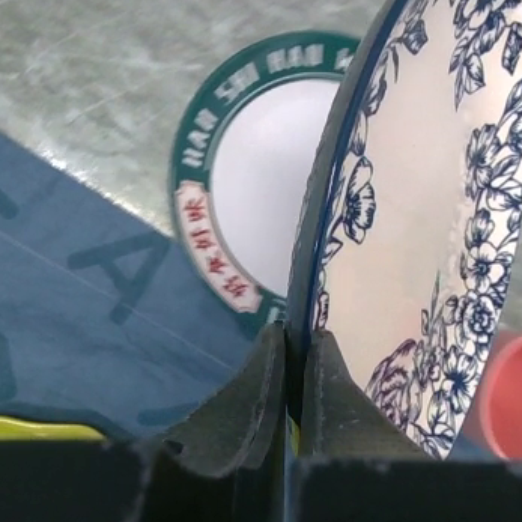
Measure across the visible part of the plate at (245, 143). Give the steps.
Actual size: about 16.5 cm
Opposite edges: (212, 289), (282, 34)
Apparent size = sqrt((282 - 212)^2 + (289 - 34)^2) = 264 px
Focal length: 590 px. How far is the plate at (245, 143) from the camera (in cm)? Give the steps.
Distance = focal length * actual size / apparent size = 590 * 16.5 / 264 = 36.9 cm
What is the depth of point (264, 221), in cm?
36.5
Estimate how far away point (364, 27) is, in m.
0.405
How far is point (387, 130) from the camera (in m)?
0.193
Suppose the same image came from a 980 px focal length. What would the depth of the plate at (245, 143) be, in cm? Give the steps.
Distance = focal length * actual size / apparent size = 980 * 16.5 / 264 = 61.2 cm
